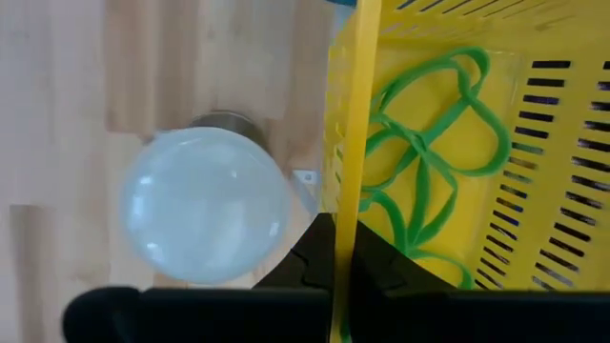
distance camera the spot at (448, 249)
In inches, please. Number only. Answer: 9.5
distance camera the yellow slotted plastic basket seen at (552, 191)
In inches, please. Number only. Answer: 7.7
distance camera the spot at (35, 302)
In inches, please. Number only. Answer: 13.1
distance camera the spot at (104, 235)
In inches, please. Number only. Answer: 13.0
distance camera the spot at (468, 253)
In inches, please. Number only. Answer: 9.7
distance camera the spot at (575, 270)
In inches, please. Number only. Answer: 7.2
